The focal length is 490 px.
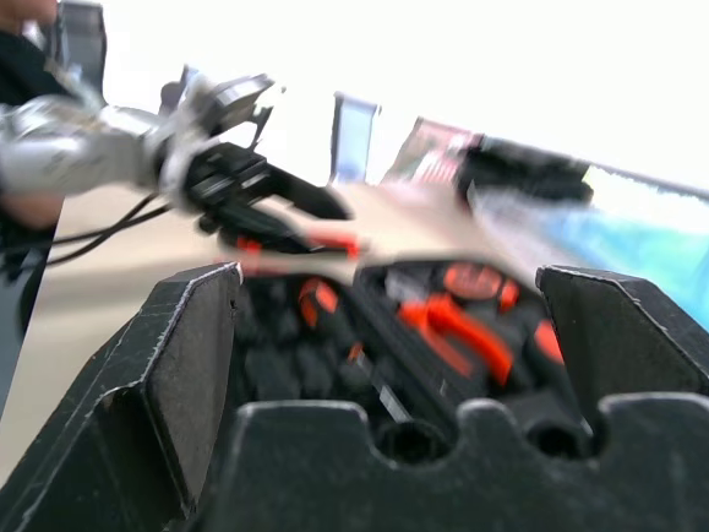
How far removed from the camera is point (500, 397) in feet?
0.90

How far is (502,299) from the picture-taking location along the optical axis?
1.215 feet

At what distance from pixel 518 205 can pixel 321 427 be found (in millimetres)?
565

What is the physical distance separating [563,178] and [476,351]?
457mm

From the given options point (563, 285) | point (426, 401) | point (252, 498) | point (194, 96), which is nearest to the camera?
point (252, 498)

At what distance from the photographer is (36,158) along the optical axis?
1.075 feet

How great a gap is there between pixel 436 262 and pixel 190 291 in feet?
1.17

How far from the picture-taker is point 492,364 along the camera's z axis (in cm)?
29.8

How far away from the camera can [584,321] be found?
8.5cm

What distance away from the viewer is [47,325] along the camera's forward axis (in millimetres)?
323

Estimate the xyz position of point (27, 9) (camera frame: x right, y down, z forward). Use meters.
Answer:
(-0.552, -0.434, 0.821)

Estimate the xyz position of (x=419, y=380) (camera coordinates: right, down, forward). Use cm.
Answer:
(3.7, 6.3, 26.9)

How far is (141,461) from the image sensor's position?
0.06 metres

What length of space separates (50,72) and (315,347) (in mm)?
892

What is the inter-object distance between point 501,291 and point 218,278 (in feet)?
1.07

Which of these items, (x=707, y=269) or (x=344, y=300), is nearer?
(x=344, y=300)

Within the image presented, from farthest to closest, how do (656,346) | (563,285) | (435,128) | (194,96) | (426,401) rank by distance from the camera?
(435,128) → (194,96) → (426,401) → (563,285) → (656,346)

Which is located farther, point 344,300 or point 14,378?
point 344,300

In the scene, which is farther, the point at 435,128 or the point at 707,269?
the point at 435,128

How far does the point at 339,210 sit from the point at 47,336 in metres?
0.21

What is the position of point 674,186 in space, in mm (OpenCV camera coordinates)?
(555, -137, 828)

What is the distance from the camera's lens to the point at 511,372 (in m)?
0.29

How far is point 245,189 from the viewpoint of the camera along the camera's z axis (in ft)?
1.11
